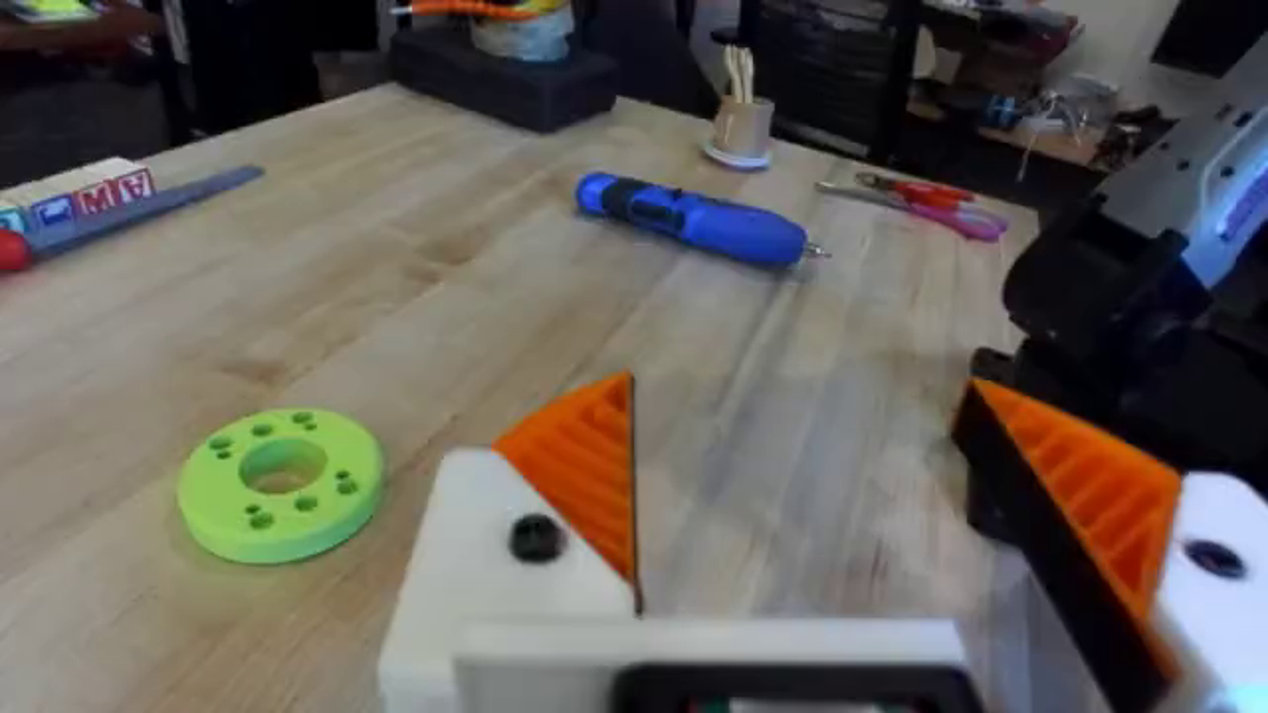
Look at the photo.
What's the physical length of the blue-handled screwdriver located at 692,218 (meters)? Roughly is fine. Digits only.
0.21
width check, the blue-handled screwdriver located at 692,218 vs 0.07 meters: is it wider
No
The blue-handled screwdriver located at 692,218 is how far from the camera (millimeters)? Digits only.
612
